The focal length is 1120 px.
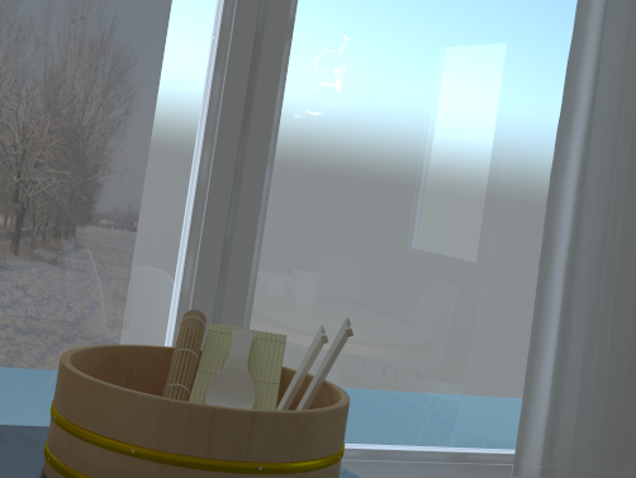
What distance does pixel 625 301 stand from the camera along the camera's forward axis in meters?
3.35

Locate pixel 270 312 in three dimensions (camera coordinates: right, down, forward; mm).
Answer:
(-128, 194, 3034)

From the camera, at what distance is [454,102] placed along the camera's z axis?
3.23m

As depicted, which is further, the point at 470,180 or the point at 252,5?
the point at 470,180

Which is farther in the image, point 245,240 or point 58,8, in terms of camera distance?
point 245,240

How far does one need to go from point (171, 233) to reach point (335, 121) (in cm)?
55

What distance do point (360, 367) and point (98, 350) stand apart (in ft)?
5.59

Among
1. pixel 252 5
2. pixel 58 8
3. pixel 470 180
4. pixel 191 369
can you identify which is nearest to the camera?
pixel 191 369

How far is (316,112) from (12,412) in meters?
1.10

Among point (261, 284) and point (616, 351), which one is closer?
point (261, 284)

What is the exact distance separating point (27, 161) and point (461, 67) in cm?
129

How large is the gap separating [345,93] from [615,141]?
0.82 m

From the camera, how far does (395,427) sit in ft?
10.7

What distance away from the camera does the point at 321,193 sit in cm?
306

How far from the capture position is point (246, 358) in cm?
159

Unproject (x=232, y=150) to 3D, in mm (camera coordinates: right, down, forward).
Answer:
(-222, -230, 2890)

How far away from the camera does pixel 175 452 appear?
128 centimetres

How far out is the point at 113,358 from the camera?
5.16ft

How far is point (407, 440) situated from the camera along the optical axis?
3.28 meters

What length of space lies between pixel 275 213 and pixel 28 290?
0.68 m

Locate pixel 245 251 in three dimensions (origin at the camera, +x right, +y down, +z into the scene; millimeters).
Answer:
(-191, 32, 2941)

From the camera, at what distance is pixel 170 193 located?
113 inches

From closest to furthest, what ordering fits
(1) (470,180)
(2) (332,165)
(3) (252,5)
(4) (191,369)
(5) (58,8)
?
(4) (191,369) < (5) (58,8) < (3) (252,5) < (2) (332,165) < (1) (470,180)
